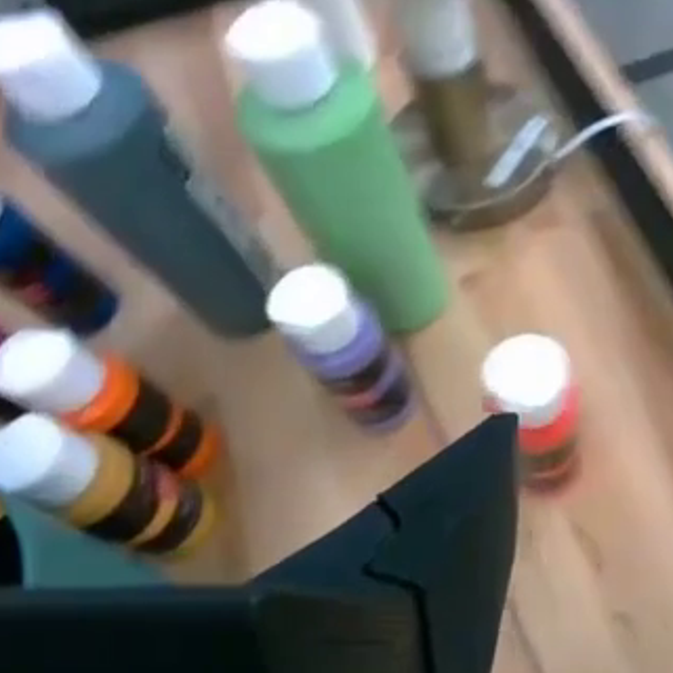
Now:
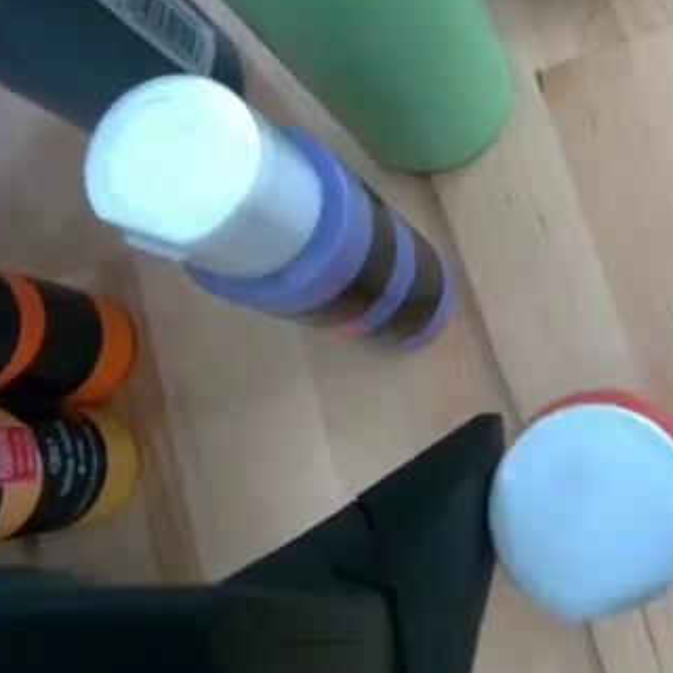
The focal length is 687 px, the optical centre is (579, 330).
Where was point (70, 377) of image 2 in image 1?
[182, 459]
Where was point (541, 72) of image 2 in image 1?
[464, 278]
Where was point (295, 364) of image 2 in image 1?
[318, 448]
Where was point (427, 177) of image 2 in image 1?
[401, 336]
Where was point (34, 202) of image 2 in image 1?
[153, 368]
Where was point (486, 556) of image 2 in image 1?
on the gripper
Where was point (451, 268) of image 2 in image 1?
[415, 389]
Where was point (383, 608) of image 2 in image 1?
on the gripper
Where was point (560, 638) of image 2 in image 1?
hidden
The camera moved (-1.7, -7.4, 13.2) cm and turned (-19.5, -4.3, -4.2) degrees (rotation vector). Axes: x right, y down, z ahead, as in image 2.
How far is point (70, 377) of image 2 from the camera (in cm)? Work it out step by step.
In image 1: (182, 459)
Lens distortion: too large to triangulate
Estimated depth ≈ 17.6 cm
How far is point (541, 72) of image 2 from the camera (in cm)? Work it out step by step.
In image 1: (464, 278)
Lens distortion: small
With the camera's turn undone = (464, 278) rotated by (19.5, 4.3, 4.2) degrees = (522, 21)
Disparity in y = 21 − 72 = -51 px
Pixels from centre = 21 − 330 = -309 px
Depth = (focal length × move down − pixels from centre × move ahead) / disparity = (687 × (-7.4) − (-309) × 13.2) / (-51) = (-5083.8 − (-4078.8)) / (-51) = -1005 / (-51) = 19.7 cm
